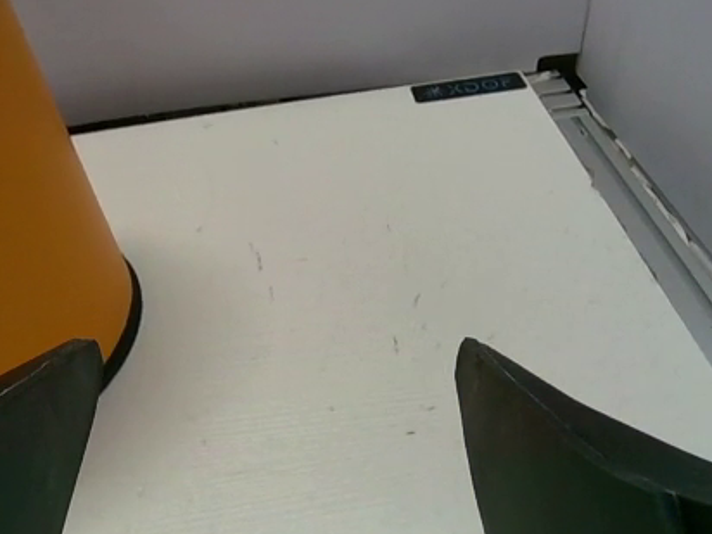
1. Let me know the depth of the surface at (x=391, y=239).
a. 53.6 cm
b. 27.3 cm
a. 53.6 cm
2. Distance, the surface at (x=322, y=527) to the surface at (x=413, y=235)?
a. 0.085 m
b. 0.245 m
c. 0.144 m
b. 0.245 m
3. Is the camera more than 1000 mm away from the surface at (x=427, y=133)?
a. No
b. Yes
a. No
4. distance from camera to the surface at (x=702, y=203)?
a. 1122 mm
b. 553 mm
b. 553 mm
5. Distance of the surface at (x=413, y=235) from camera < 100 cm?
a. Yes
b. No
a. Yes
